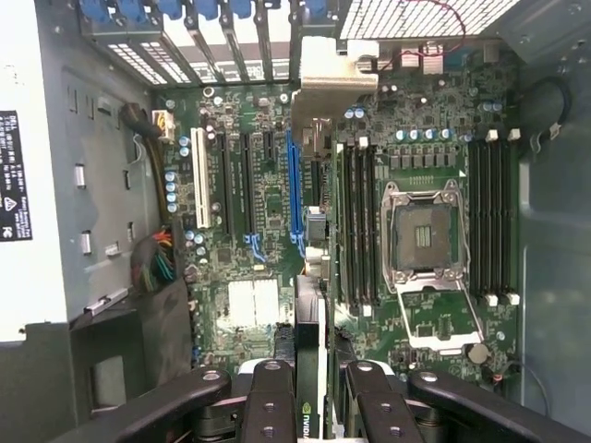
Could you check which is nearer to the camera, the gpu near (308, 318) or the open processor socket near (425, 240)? gpu
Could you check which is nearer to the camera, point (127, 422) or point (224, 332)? point (127, 422)
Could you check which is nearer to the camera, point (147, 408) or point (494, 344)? point (147, 408)
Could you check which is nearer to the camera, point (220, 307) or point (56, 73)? point (56, 73)
